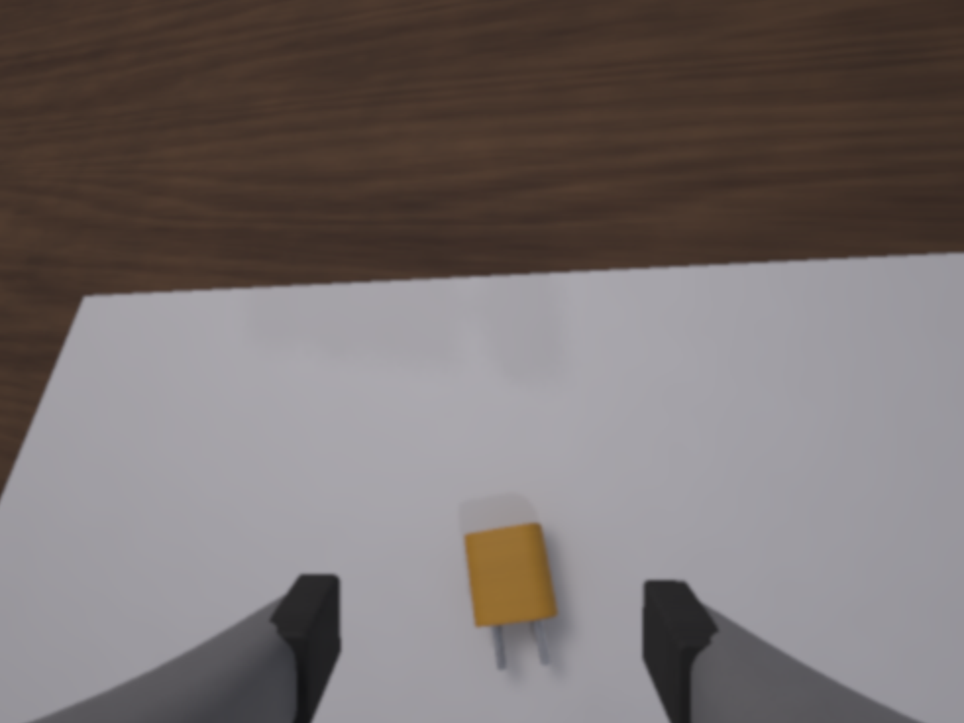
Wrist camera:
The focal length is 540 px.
The off-center distance of the plug from the gripper centerline is 1.0 centimetres right.
Laterally, the spot at pixel (x=866, y=448) lies away from the gripper tips by 15.9 centimetres right.
I can touch the spot at pixel (x=480, y=166) with my fingertips by moving 0.6 centimetres left, 16.2 centimetres up and 24.0 centimetres forward.
The along-axis distance from the fingertips to the plug works out to 10.6 centimetres.
In the end effector's frame, the spot at pixel (x=866, y=448)'s up/down displacement from the approach line is 1.1 centimetres up.
